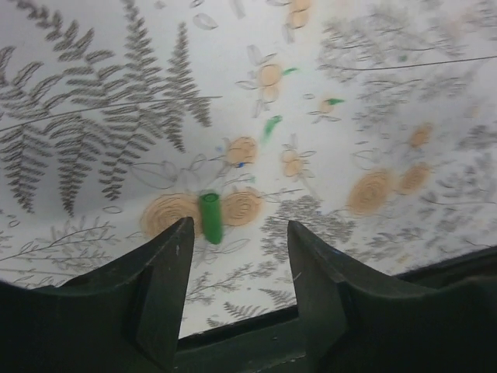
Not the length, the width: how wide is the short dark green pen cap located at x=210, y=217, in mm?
12 millimetres
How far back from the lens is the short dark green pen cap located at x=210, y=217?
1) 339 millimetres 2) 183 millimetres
2) 183 millimetres
